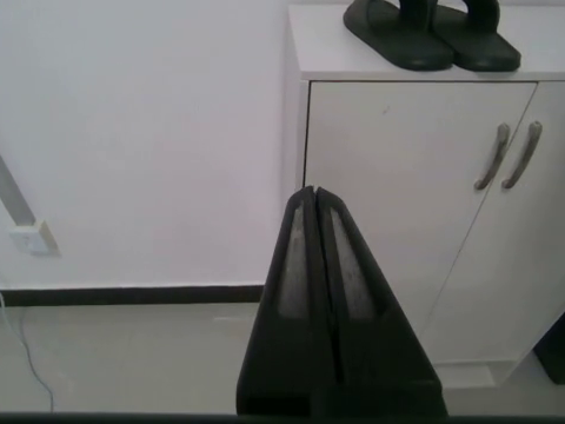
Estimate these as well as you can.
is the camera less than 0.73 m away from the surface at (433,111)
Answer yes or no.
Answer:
Yes
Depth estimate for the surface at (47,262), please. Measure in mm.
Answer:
About 881 mm
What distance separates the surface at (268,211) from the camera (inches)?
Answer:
About 32 in
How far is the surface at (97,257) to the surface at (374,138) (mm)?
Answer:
About 728 mm
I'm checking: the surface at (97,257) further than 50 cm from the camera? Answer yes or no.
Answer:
Yes
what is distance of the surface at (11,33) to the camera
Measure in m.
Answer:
About 0.57 m
